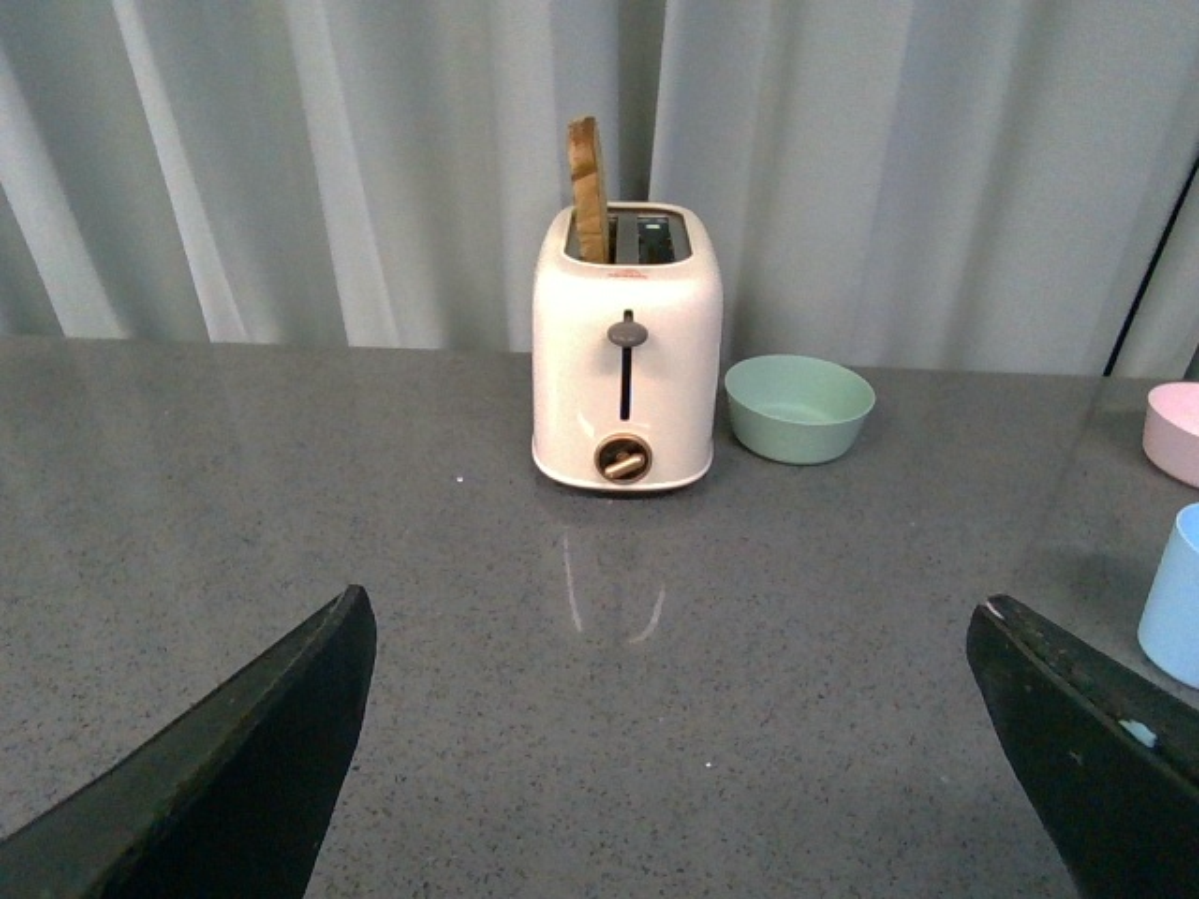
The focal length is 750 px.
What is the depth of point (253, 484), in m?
0.56
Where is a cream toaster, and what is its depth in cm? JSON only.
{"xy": [626, 328], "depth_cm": 45.2}
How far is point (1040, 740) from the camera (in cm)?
8.6
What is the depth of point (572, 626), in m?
0.44
